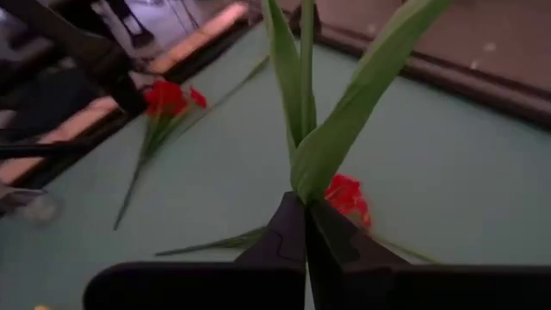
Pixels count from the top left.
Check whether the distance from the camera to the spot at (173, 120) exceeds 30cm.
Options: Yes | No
Yes
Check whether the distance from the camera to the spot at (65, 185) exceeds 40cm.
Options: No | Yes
Yes
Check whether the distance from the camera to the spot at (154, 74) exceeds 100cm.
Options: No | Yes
No
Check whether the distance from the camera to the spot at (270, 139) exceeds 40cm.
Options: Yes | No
Yes
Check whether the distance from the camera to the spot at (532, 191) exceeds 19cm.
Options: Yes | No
Yes
